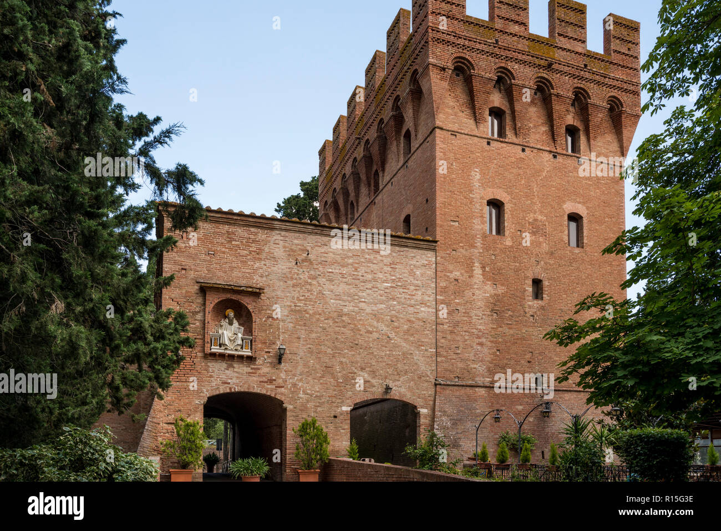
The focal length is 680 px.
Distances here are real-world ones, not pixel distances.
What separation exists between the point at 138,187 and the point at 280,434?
9.03m

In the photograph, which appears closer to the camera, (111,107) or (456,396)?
(111,107)

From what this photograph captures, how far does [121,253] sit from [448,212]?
1251cm

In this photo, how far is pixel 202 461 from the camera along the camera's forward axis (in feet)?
57.8

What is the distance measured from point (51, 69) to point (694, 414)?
1300 centimetres

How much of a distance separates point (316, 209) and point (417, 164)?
17.6m

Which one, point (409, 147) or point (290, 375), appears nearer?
point (290, 375)

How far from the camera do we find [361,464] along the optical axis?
16656mm

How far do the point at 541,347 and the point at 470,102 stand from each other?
28.4 ft

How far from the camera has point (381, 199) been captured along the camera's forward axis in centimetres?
2758

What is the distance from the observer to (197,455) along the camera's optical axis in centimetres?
1733

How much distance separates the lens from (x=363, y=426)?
26.5m

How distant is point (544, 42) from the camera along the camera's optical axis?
2447cm

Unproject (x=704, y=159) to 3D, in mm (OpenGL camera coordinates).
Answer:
(7097, 2185, -13930)

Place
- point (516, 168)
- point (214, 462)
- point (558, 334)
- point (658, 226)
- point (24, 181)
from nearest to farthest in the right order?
point (24, 181) → point (658, 226) → point (558, 334) → point (516, 168) → point (214, 462)

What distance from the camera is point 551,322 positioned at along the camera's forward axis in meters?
22.5

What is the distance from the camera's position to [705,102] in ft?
45.2

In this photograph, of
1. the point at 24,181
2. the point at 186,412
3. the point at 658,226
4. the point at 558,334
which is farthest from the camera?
the point at 186,412

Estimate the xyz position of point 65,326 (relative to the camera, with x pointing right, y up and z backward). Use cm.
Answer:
(-467, -97, -1070)

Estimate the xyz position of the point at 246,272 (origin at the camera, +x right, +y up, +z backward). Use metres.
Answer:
(-3.27, -0.19, -19.36)

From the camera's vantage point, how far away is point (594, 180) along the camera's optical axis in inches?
970

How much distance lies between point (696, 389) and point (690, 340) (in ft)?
3.79

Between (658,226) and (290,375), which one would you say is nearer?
(658,226)
